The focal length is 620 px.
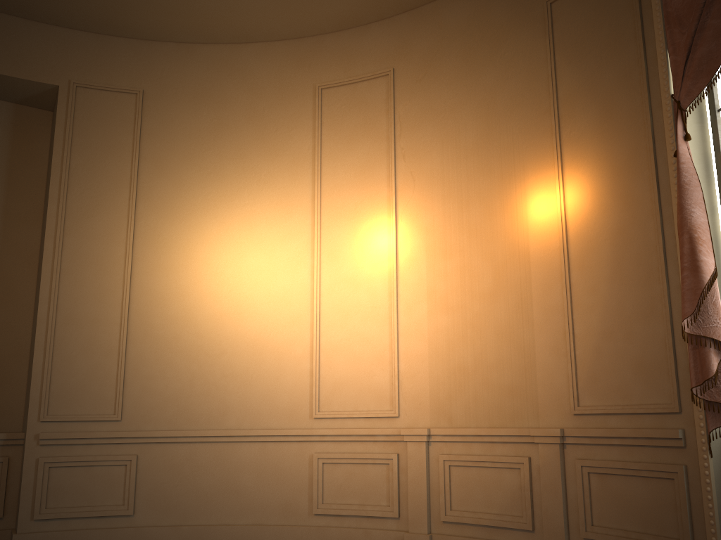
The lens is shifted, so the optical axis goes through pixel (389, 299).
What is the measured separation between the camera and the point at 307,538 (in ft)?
15.3

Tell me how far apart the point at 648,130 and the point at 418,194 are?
1.79m

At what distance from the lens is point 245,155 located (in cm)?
536

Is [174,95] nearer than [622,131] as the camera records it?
No

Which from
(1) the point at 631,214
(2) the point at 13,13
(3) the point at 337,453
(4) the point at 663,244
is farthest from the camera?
(2) the point at 13,13

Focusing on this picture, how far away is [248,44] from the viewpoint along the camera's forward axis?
5555 mm

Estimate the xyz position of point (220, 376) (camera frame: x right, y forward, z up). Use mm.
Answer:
(-1352, 5006, -624)

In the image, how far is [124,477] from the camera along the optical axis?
4807 millimetres

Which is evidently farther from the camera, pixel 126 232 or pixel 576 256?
pixel 126 232

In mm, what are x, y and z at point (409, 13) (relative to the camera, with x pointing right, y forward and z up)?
(165, 5142, 2351)

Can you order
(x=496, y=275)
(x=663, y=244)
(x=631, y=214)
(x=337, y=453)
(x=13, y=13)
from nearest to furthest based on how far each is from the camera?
(x=663, y=244) → (x=631, y=214) → (x=496, y=275) → (x=337, y=453) → (x=13, y=13)

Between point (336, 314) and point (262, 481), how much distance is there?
4.62ft

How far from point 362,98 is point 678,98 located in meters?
2.62

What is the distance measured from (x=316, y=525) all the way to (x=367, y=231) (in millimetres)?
2289

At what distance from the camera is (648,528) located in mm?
3339

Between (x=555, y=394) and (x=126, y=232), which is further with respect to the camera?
(x=126, y=232)

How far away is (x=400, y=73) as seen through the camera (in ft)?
16.7

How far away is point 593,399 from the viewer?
146 inches

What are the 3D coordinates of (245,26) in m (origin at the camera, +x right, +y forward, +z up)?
(-1.23, 5.33, 2.33)

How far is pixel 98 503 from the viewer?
474cm

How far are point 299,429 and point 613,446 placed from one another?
93.1 inches

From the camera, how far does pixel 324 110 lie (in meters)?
5.31

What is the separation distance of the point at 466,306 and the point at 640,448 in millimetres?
1525
